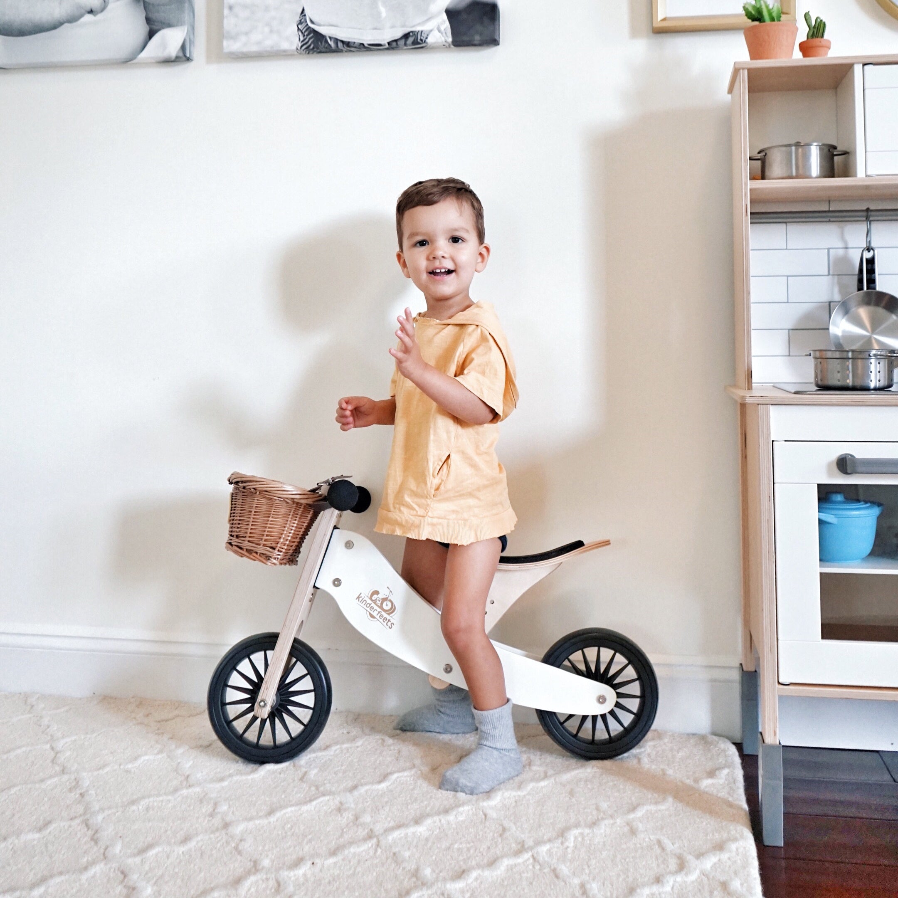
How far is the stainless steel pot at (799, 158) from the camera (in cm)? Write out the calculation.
Opposite edges: (749, 156), (848, 153)
True size ≈ 19.8 cm
Size in the image = √((848 - 749)² + (156 - 153)²) = 99 px
Focal length ≈ 820 px
Distance = focal length · true size / size in the image = 820 · 19.8 / 99 = 164.0 cm
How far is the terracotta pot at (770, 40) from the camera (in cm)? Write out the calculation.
Opposite edges: (743, 33), (797, 33)
True size ≈ 10.6 cm
Size in the image = 797 - 743 = 54 px
Distance = focal length · true size / size in the image = 820 · 10.6 / 54 = 161.0 cm
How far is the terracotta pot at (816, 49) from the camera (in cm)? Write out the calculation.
Opposite edges: (798, 47), (830, 45)
True size ≈ 6.4 cm
Size in the image = √((830 - 798)² + (47 - 45)²) = 32 px
Distance = focal length · true size / size in the image = 820 · 6.4 / 32 = 164.0 cm
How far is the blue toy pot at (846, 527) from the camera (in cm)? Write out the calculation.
Opposite edges: (839, 492), (839, 562)
True size ≈ 12.6 cm
Size in the image = 562 - 492 = 70 px
Distance = focal length · true size / size in the image = 820 · 12.6 / 70 = 147.6 cm
